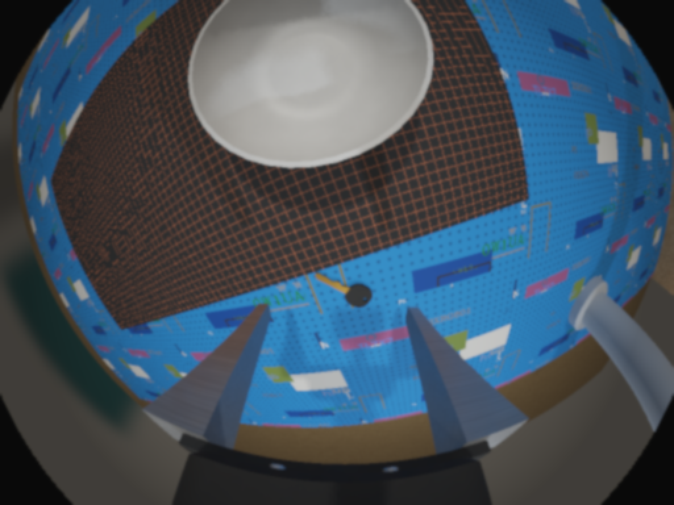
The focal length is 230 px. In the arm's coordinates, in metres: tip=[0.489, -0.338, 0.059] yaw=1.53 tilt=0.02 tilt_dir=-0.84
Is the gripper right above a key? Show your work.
Key: at (350, 292)
Going straight down, the gripper lands at: (339, 278)
Gap right in the picture ~ 0.009 m
Gap up in the picture ~ -0.012 m
Picture right, in the arm's axes = (cos(yaw), sin(yaw)) = (cos(1.53), sin(1.53)) = (0.041, 0.999)
Picture up, in the arm's axes = (-sin(yaw), cos(yaw)) = (-0.999, 0.041)
Move = gap right * picture right + gap up * picture up = 0.009 * (0.041, 0.999) + (-0.012) * (-0.999, 0.041) = (0.012, 0.008) m
Target = tip + move = (0.489, -0.338) + (0.012, 0.008) = (0.501, -0.330) m
Length of the move = sqrt(0.012**2 + 0.008**2) = 0.014 m
Lined up (within 0.02 m)? 0.014 < 0.02, so yes
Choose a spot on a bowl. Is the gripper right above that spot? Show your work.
Bowl: at (308, 76)
Going straight down, the gripper lands at: (339, 278)
Gap right in the picture ~ -0.023 m
Gap up in the picture ~ 0.153 m
Picture right, in the arm's axes = (cos(yaw), sin(yaw)) = (cos(1.53), sin(1.53)) = (0.041, 0.999)
Picture up, in the arm's axes = (-sin(yaw), cos(yaw)) = (-0.999, 0.041)
Move = gap right * picture right + gap up * picture up = -0.023 * (0.041, 0.999) + 0.153 * (-0.999, 0.041) = (-0.154, -0.017) m
Target = tip + move = (0.489, -0.338) + (-0.154, -0.017) = (0.335, -0.355) m
Length of the move = sqrt((-0.154)**2 + (-0.017)**2) = 0.155 m
Lined up (within 0.02 m)? 0.155 >= 0.02, so no
